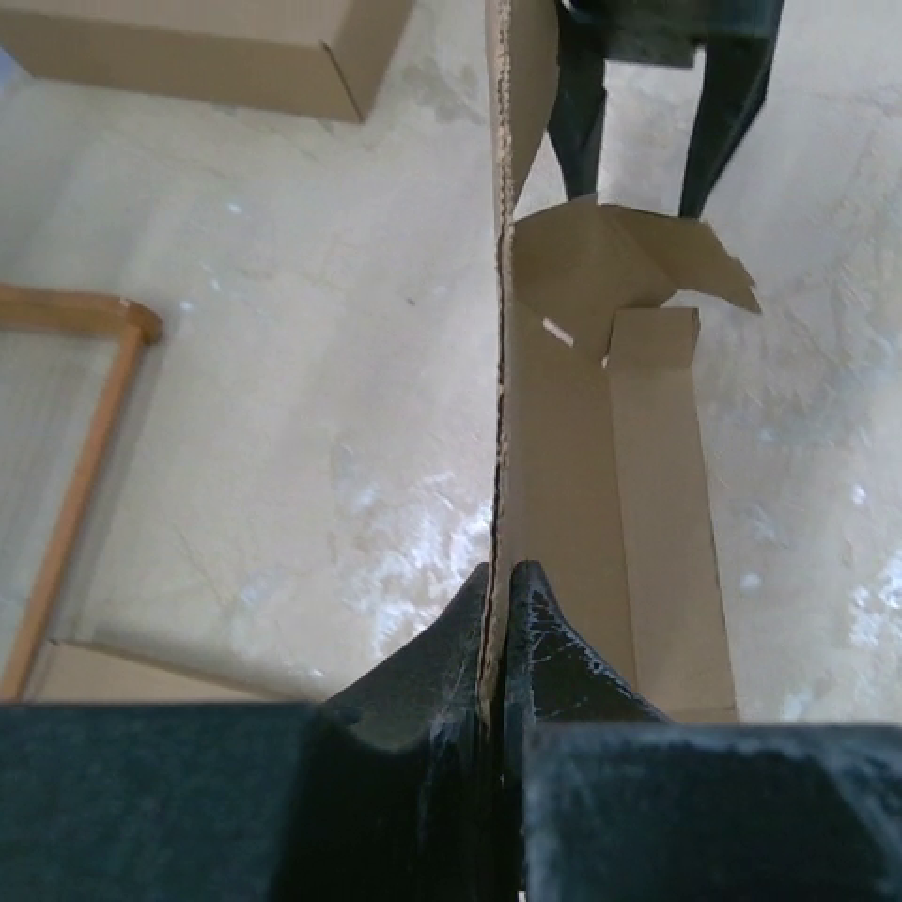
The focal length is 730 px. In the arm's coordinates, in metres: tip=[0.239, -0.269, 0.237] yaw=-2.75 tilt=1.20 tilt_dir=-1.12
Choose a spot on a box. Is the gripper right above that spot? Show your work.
Box: pixel (309, 57)
Going straight down, the gripper lands at: (590, 668)
Offset right in the picture ≈ -0.153 m
Offset up in the picture ≈ 0.337 m
Picture right, in the arm's axes = (cos(yaw), sin(yaw)) = (cos(-2.75), sin(-2.75)) = (-0.924, -0.382)
Picture up, in the arm's axes = (-sin(yaw), cos(yaw)) = (0.382, -0.924)
Move = offset right × picture right + offset up × picture up = -0.153 × (-0.924, -0.382) + 0.337 × (0.382, -0.924) = (0.270, -0.253) m
Target = tip + move = (0.239, -0.269) + (0.270, -0.253) = (0.509, -0.522) m
Distance to move = √(0.270² + (-0.253)²) = 0.370 m
Lined up (within 0.02 m)? 0.370 ≥ 0.02, so no
